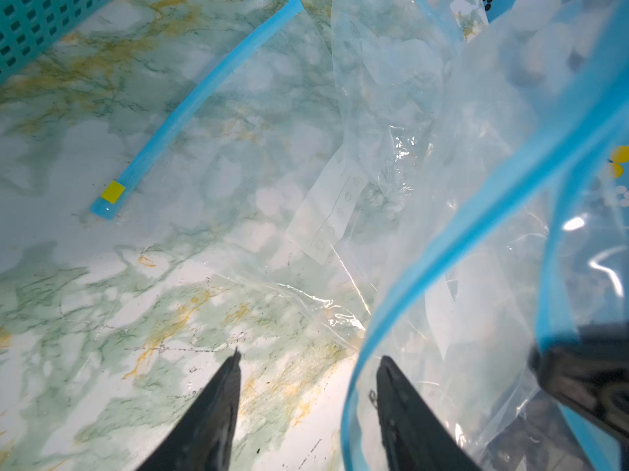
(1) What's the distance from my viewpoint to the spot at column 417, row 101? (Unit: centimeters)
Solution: Roughly 38.1 centimeters.
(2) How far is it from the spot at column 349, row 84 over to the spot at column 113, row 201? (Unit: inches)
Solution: Roughly 10.8 inches.
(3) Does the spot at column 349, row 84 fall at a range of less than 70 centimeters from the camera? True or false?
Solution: True.
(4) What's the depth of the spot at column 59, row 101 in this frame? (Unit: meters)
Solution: Roughly 0.178 meters.
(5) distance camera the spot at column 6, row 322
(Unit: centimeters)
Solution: Roughly 15.9 centimeters.
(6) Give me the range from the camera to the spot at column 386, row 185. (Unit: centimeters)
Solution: Roughly 33.1 centimeters.
